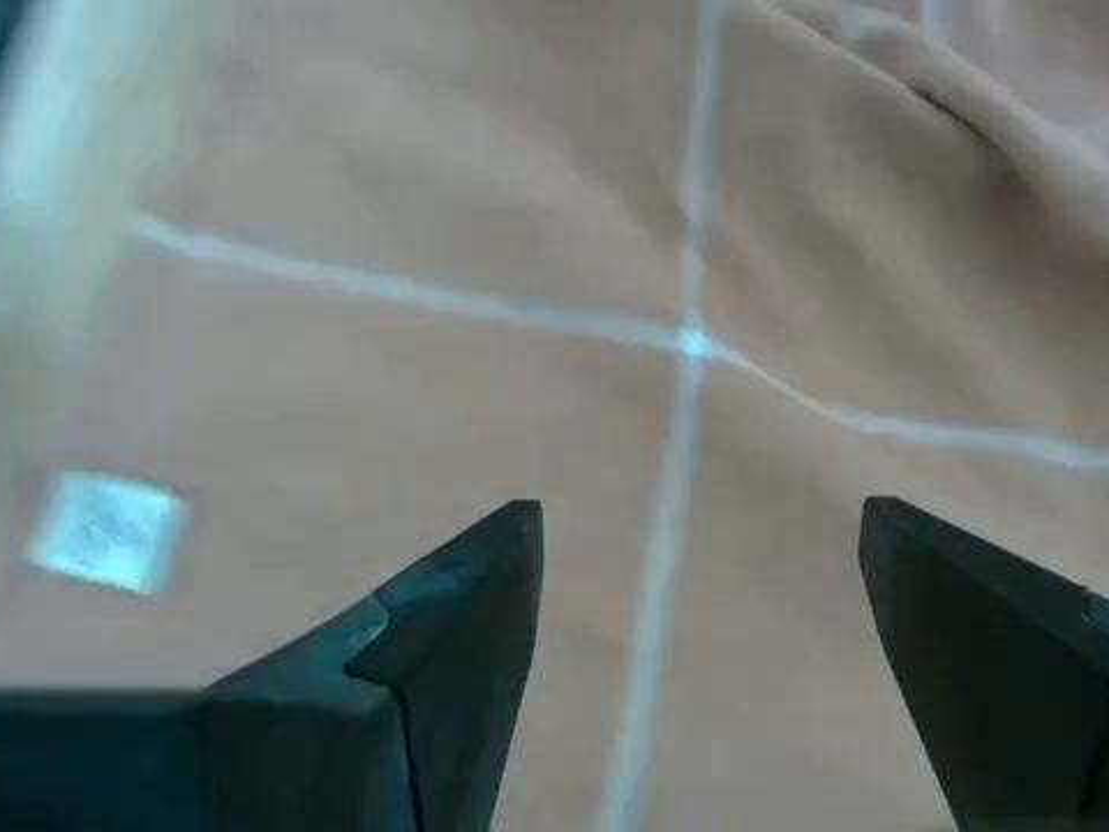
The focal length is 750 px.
The white label is fixed in place; which horizontal direction should the cloth at (687, 266) be shifted to reach it?
=> left
is the white label more than 0.5 inches across
=> yes
Compared to the cloth at (687, 266), which way vertically is the white label in the image, down or up?
=> down
